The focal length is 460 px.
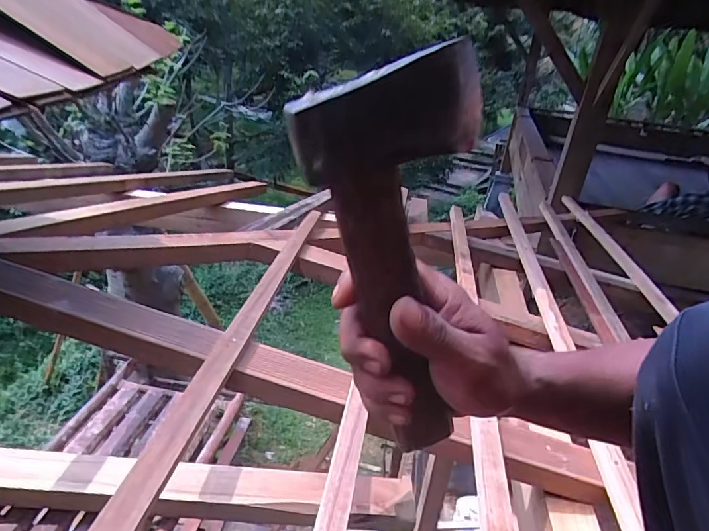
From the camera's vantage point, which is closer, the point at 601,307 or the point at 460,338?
the point at 460,338

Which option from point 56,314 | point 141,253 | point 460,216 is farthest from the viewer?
point 460,216

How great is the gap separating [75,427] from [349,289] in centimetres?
156.7

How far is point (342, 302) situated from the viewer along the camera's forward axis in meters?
0.255

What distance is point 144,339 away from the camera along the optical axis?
2.143ft

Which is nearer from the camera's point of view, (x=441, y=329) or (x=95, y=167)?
(x=441, y=329)

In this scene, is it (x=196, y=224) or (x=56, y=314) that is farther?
(x=196, y=224)

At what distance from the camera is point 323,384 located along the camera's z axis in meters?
0.673

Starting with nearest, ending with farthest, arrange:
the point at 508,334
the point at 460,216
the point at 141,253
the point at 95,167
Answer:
the point at 141,253 < the point at 508,334 < the point at 460,216 < the point at 95,167

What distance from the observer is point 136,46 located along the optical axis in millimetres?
709

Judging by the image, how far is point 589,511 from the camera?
67.3cm

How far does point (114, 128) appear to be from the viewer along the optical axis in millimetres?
2549

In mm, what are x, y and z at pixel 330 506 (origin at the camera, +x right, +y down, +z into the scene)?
(-26, 263, 499)

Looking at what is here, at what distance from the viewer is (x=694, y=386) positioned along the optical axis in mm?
244

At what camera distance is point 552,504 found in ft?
2.255

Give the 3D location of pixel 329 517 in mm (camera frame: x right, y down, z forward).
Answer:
(-26, 268, 485)

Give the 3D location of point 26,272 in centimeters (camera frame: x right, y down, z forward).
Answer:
(-49.6, 1.1, 69.1)

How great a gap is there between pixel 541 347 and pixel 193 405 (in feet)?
2.476

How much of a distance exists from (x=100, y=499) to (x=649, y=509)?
4.327 ft

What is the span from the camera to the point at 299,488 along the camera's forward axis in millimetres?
1244

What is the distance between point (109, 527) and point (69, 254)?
1.713 feet

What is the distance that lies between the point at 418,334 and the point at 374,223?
0.204 feet

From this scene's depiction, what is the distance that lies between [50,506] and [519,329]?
4.116ft
